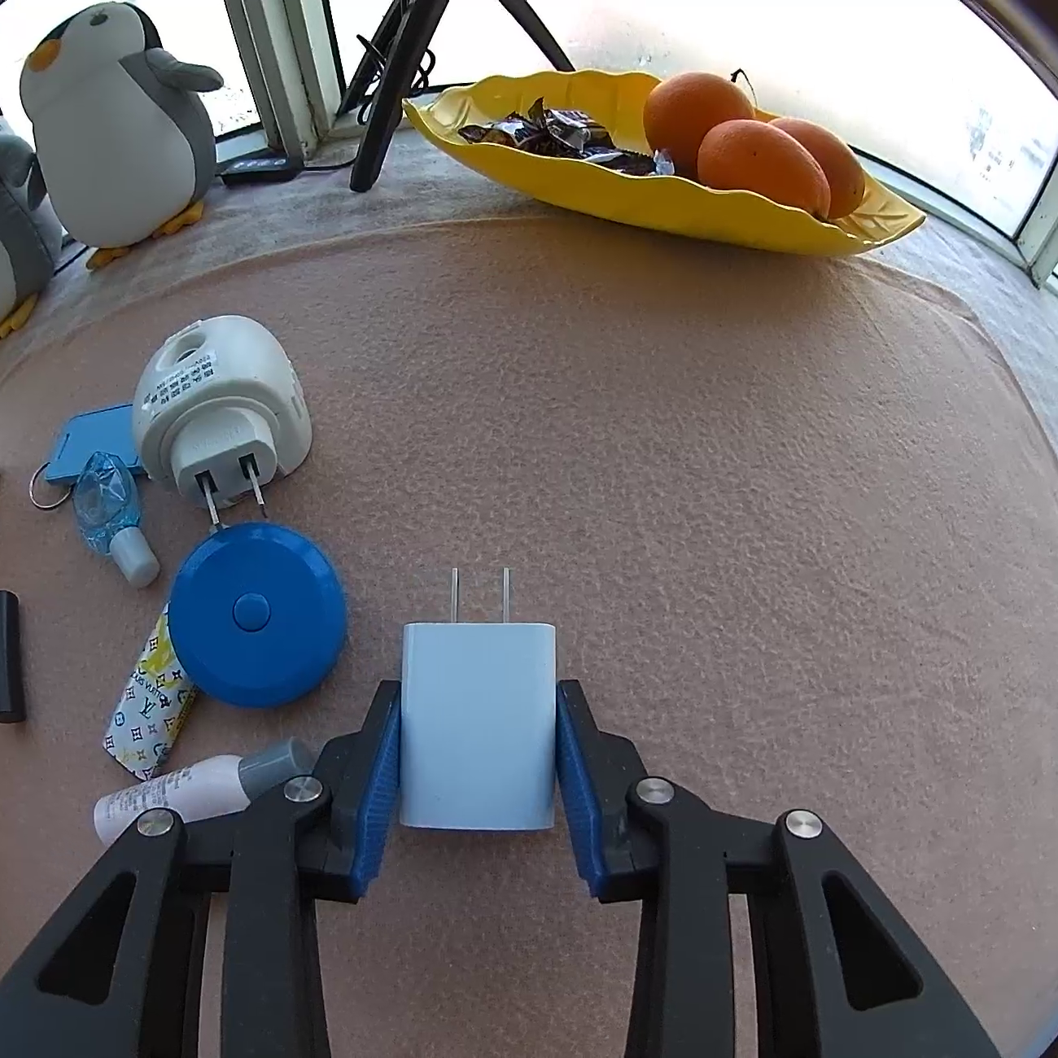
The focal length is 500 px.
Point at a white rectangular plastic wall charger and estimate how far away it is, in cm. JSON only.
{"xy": [478, 724], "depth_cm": 10.4}
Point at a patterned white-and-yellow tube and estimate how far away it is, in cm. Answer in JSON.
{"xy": [149, 710], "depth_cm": 11.7}
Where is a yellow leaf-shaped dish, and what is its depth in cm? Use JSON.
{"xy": [654, 203], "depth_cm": 14.9}
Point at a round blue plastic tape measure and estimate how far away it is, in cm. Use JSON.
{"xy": [257, 614], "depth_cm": 11.7}
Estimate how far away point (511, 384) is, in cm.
16.1
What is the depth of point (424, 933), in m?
0.103
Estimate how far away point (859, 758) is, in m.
0.109
